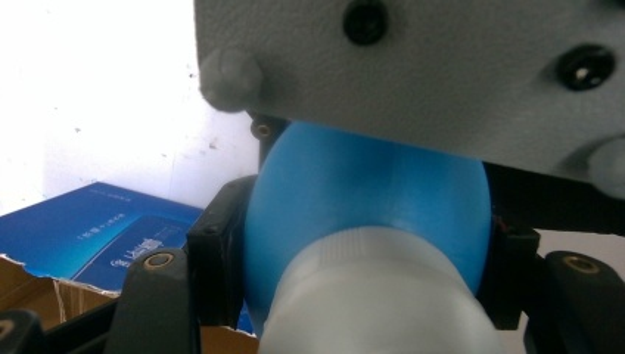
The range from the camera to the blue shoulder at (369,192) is 7 centimeters.
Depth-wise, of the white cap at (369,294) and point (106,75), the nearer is the white cap at (369,294).
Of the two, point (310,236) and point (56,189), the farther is point (56,189).
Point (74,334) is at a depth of 6 centimeters.
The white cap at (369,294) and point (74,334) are 6 centimeters apart.
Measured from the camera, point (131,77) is 34 centimeters away.
